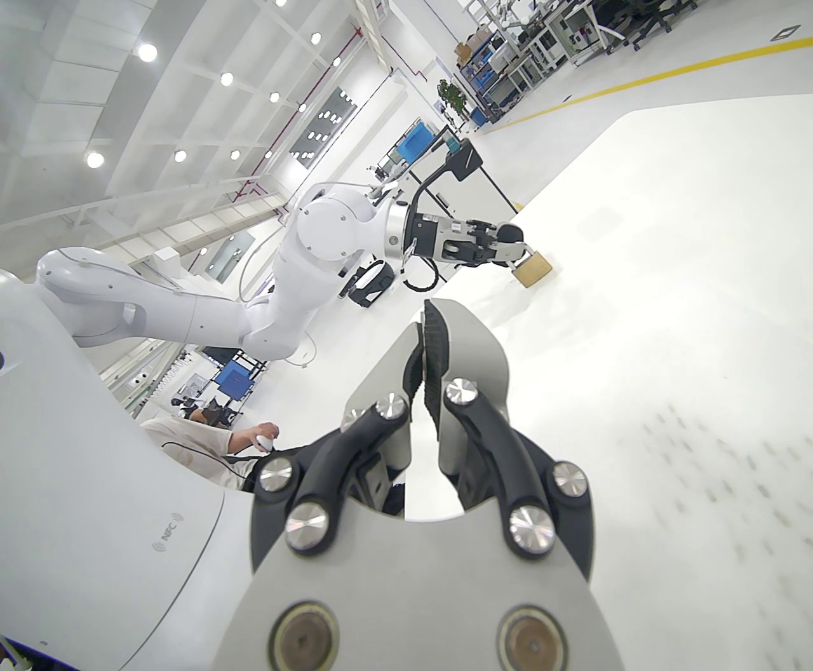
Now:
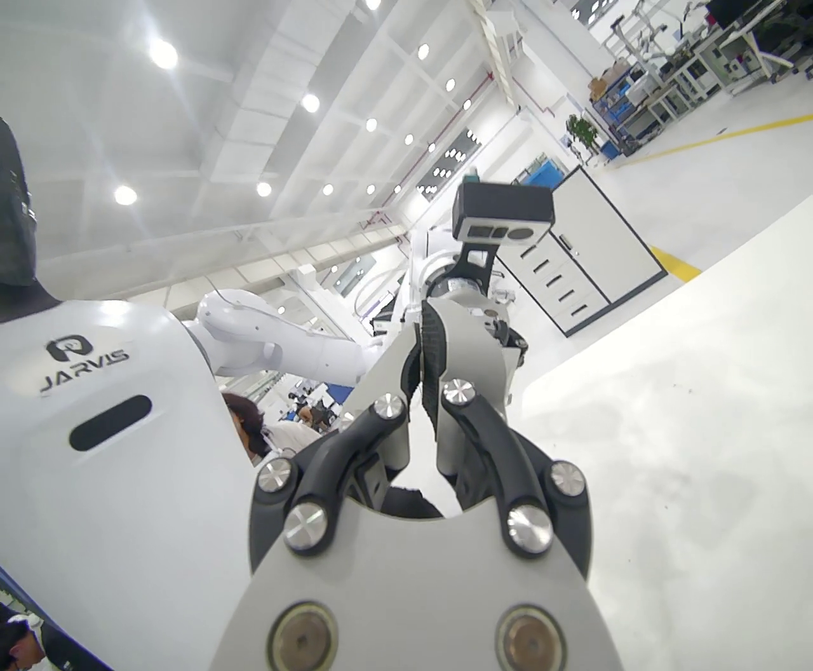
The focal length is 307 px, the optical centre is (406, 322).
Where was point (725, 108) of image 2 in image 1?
[570, 77]
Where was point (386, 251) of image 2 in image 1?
[265, 226]
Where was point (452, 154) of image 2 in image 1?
[326, 115]
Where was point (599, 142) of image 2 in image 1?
[469, 109]
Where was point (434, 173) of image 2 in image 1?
[308, 136]
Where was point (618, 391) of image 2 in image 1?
[473, 297]
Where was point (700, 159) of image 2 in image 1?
[549, 125]
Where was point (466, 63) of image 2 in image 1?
[331, 15]
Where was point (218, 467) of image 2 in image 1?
[98, 417]
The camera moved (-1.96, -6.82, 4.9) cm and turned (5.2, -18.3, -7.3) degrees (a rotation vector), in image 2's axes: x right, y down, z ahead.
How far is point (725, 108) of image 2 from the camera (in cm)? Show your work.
Same point in image 1: (570, 77)
Lens distortion: too large to triangulate
Estimated depth ≈ 315.6 cm
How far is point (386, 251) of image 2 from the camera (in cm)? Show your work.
Same point in image 1: (265, 226)
Lens distortion: small
Without the rotation = (265, 226) rotated by (-5.2, 18.3, 7.3) degrees = (383, 253)
Parallax in x = 383 - 386 = -3 px, too small to triangulate
Estimated depth ≈ 566.7 cm
